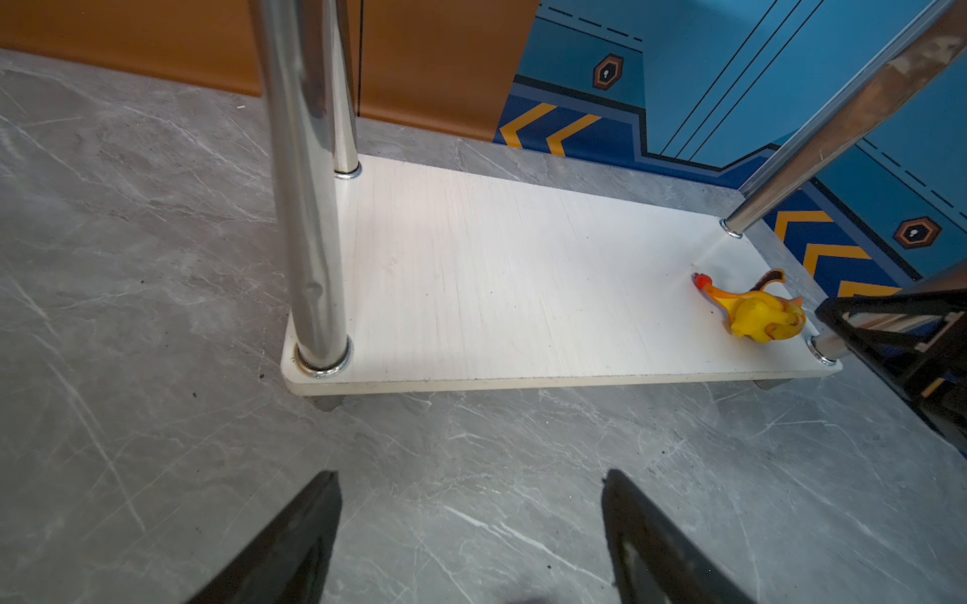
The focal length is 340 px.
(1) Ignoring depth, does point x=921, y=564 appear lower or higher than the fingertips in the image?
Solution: Point x=921, y=564 is lower in the image.
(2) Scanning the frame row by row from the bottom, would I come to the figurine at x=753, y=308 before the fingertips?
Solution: No.
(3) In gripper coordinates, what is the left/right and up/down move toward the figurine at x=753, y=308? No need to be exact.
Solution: Move the gripper 10 in to the right and 2 in down.
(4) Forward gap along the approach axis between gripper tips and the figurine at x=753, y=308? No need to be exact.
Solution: Approx. 8 in.
